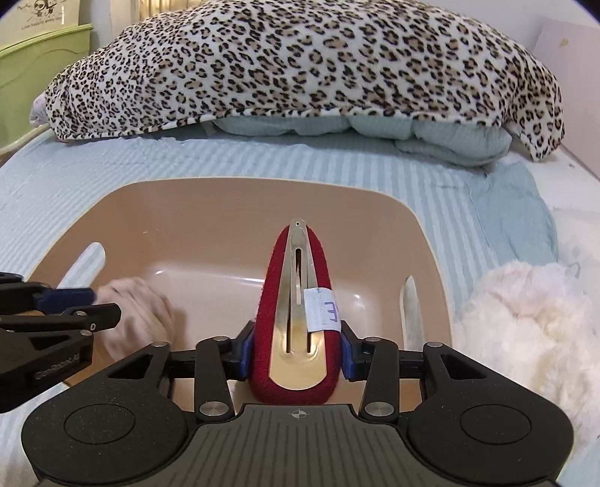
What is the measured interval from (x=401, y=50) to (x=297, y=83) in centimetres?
20.7

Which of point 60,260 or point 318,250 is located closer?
point 318,250

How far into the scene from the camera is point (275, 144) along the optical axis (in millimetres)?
539

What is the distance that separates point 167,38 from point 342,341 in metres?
0.695

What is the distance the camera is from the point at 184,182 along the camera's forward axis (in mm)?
241

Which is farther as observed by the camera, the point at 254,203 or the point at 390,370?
the point at 254,203

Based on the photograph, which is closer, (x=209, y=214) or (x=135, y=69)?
(x=209, y=214)

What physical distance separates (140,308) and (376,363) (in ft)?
0.649

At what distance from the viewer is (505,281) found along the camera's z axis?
205 millimetres

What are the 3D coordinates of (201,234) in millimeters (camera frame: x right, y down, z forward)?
(-101, -29, 275)

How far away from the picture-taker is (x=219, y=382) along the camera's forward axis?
2.70 inches

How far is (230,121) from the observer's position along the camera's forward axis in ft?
1.768

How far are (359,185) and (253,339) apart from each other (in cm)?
37.6

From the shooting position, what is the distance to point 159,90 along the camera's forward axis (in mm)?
477

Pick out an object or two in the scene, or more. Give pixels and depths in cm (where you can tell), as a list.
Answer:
- beige plastic basin (210, 210): 25.6 cm
- leopard-print blanket (300, 64): 41.9 cm
- pale green quilt (450, 139): 47.7 cm
- red velvet snap hair clip (296, 300): 12.4 cm
- green cabinet (38, 75)

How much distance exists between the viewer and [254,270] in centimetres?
29.3

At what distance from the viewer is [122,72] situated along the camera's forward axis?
476 millimetres

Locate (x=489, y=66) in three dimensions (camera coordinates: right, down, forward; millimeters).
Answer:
(356, -370, 334)
